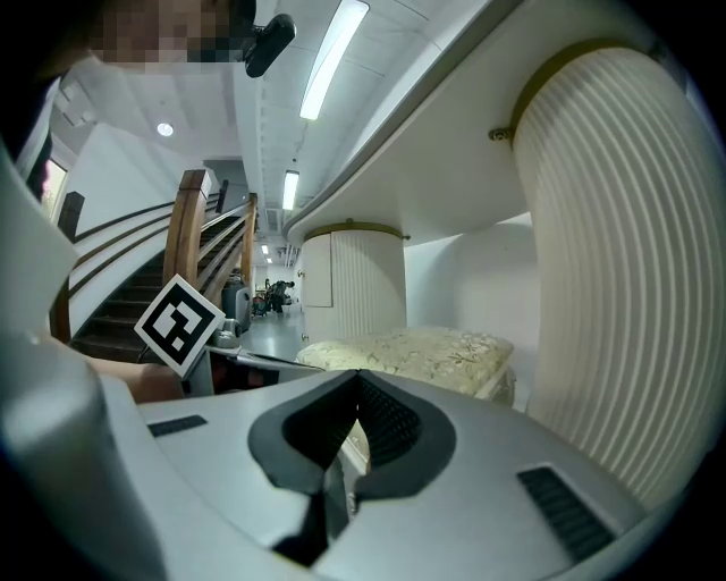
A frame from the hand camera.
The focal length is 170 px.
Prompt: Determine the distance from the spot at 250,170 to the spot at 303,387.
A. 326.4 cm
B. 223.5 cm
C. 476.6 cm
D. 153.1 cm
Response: A.

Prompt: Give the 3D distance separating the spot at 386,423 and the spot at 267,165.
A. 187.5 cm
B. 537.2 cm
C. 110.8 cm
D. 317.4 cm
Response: D.

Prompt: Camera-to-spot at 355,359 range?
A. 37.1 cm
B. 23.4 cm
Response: B.

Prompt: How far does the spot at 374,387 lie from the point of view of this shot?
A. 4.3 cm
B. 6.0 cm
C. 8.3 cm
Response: C.

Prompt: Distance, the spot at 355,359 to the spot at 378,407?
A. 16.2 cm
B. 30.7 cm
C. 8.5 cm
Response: A.

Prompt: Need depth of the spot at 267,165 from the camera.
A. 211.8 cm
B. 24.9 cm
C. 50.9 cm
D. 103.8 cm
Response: A.

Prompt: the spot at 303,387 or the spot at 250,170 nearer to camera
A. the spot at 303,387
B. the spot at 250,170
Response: A.

